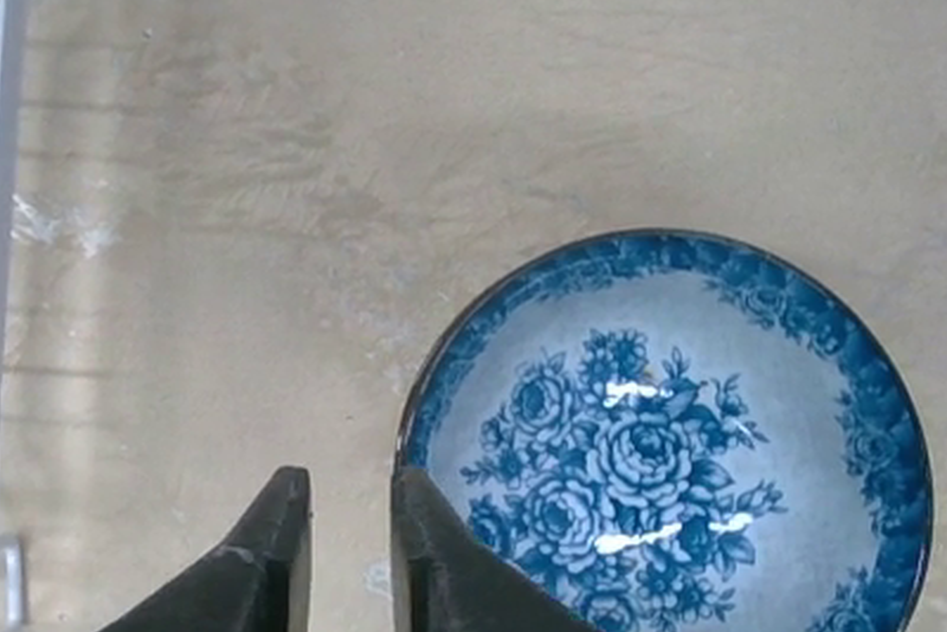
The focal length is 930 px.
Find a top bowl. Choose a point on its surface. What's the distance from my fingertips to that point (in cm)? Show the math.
Where the fingertips would meet: at (349, 485), depth ≈ 15.0 cm
Top bowl: at (659, 420), depth ≈ 23.9 cm
Forward = object depth − fingertip depth = 23.9 − 15.0 = 8.9 cm
Right of the fingertips ≈ 7.9 cm
Down from the fingertips ≈ -0.7 cm
Straight-line distance = √(forward² + right² + down²) = √(8.9² + 7.9² + (-0.7)²) = 11.9 cm
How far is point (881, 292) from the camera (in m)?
0.29
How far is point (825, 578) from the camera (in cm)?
21.9
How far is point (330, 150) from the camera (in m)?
0.30
